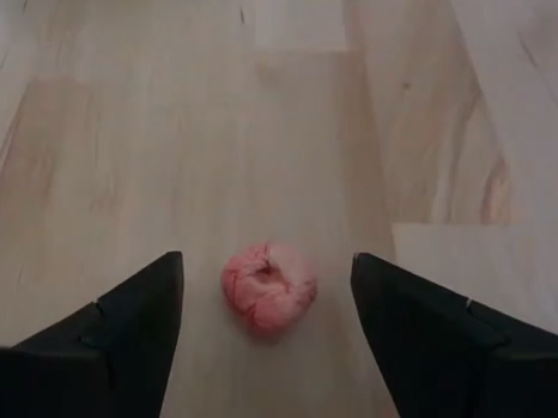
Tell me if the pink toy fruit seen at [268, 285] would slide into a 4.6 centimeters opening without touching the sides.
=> Yes
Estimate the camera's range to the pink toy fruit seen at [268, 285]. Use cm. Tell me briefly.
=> 10.5 centimeters.
